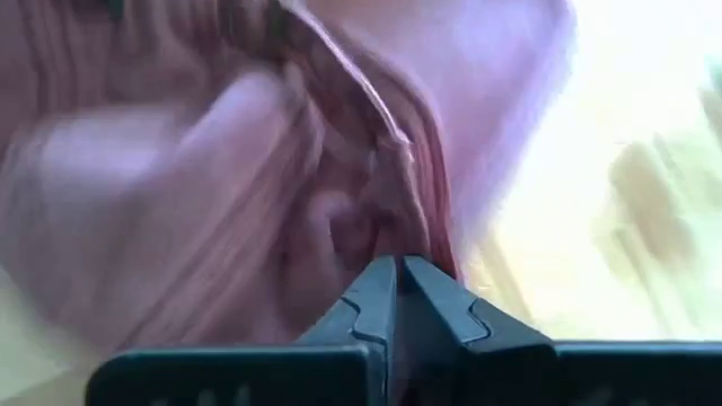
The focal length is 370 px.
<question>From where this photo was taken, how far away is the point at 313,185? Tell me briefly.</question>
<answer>14.0 centimeters or so.</answer>
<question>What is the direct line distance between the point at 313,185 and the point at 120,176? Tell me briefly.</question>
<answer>Roughly 6.7 centimeters in a straight line.</answer>
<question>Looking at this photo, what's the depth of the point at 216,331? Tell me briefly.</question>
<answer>12.4 centimeters.</answer>
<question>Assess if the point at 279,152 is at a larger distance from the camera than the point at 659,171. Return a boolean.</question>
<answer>false</answer>
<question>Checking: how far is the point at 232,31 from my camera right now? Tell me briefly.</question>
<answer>15.2 centimeters, roughly.</answer>
